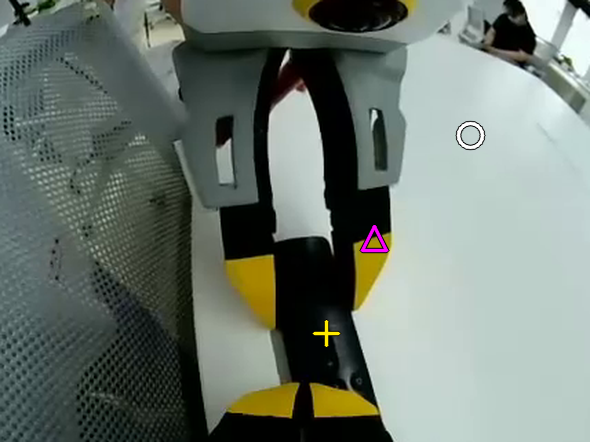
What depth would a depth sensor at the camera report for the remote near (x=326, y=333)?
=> Maybe 13.1 centimeters.
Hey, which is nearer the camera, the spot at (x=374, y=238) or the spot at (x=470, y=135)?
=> I'd say the spot at (x=374, y=238).
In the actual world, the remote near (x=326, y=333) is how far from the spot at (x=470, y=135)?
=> About 29.4 centimeters.
